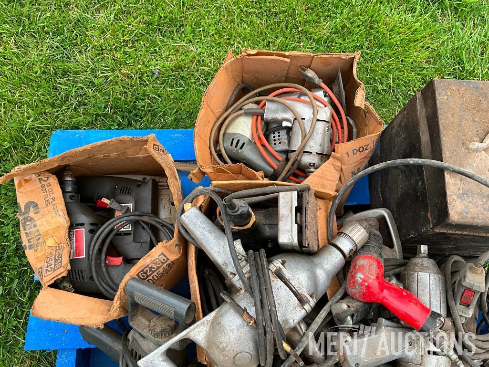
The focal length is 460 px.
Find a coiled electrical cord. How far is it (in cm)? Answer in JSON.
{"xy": [246, 102], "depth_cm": 101.4}
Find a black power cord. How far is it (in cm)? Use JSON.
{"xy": [107, 239], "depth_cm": 92.7}
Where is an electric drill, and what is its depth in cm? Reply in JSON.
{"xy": [93, 221], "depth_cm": 94.8}
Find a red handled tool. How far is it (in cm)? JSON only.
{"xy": [385, 290], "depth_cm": 83.1}
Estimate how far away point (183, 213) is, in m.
0.84
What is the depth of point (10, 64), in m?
1.30
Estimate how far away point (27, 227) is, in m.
0.89
